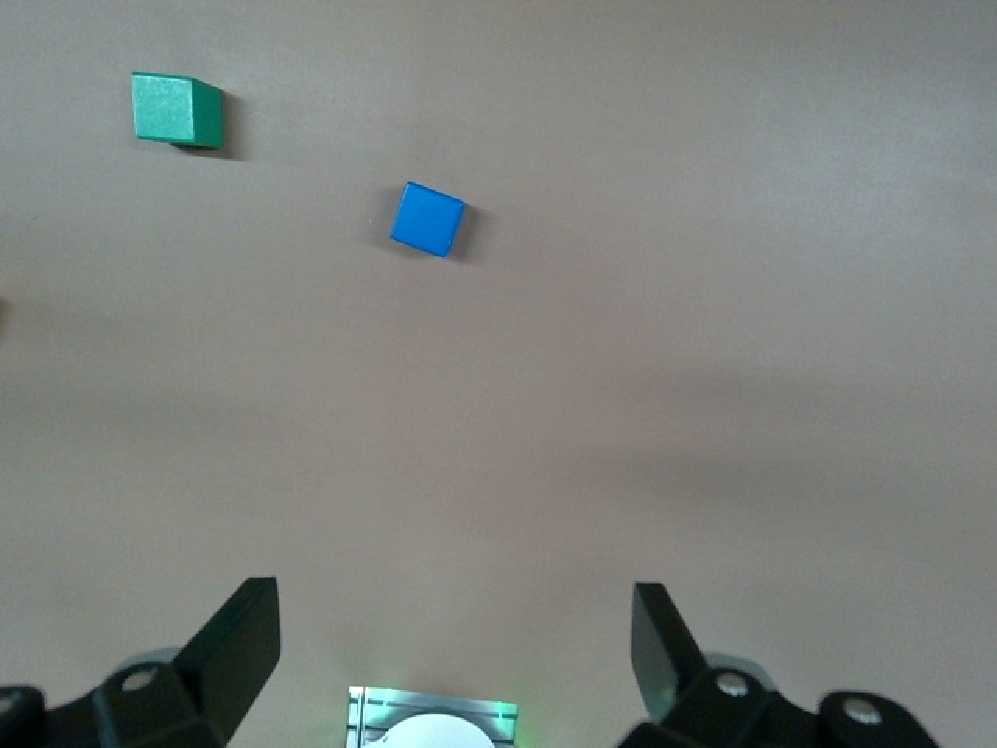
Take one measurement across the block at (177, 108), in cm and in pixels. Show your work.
True size ≈ 5.3 cm
Edges: (174, 144), (181, 76)
Size in pixels = √((181 - 174)² + (144 - 76)²) = 68 px
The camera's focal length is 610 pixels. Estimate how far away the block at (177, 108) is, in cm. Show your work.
Depth = focal length × true size / size in pixels = 610 × 5.3 / 68 = 47.5 cm
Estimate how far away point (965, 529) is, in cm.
63.5
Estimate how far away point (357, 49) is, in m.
0.51
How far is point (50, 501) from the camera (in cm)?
62.8
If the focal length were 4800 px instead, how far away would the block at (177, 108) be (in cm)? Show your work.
Depth = focal length × true size / size in pixels = 4800 × 5.3 / 68 = 374.1 cm
